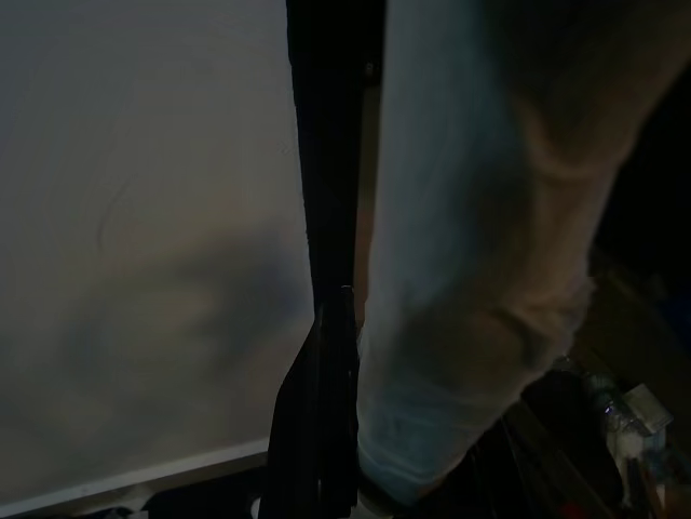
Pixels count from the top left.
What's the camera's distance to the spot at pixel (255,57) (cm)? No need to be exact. 22 centimeters.
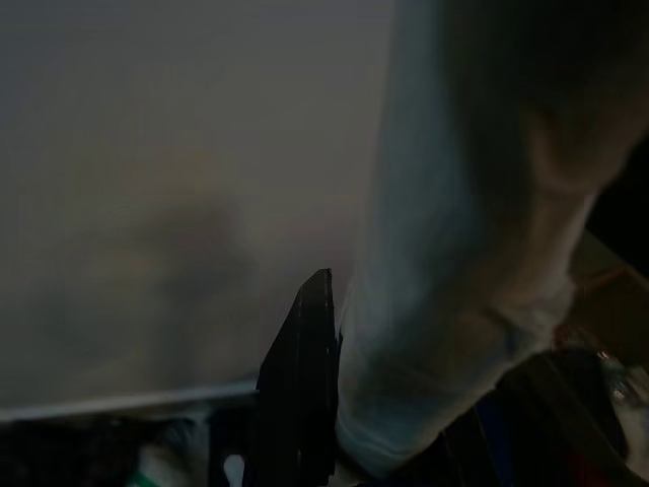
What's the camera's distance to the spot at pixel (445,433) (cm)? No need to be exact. 6 centimeters.
